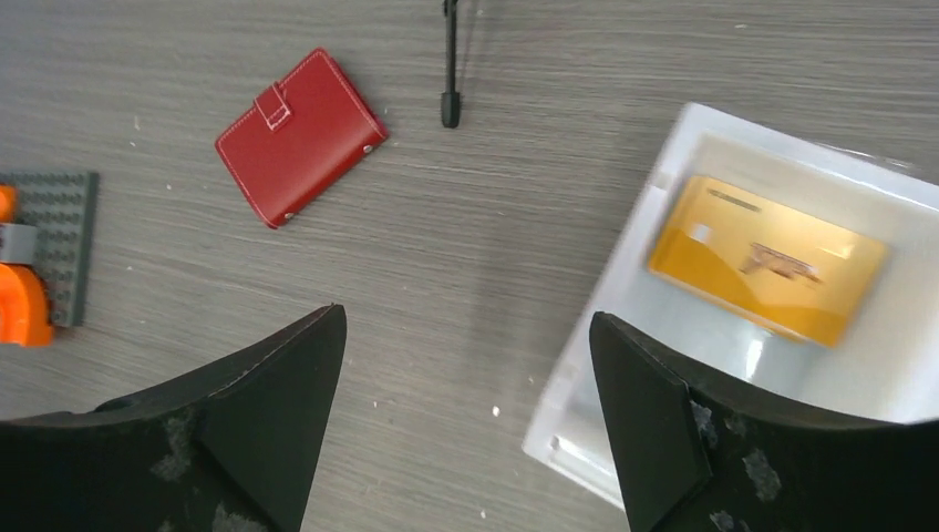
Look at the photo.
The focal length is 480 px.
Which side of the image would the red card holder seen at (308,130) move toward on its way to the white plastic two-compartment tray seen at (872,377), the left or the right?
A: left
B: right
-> B
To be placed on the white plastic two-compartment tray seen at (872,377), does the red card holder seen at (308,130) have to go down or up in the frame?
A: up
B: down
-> B
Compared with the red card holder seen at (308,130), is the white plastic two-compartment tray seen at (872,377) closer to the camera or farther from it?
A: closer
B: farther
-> A
